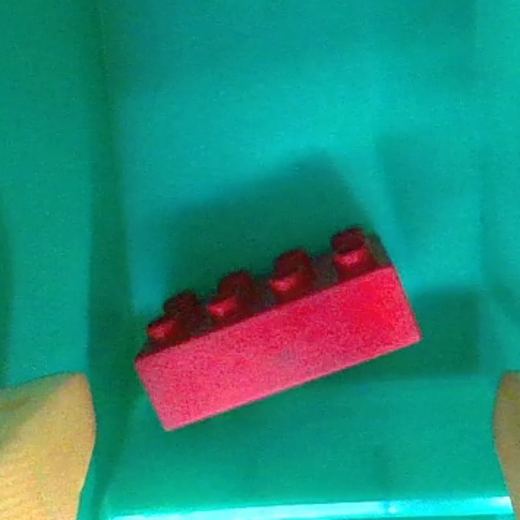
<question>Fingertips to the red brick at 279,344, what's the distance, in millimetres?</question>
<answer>39</answer>
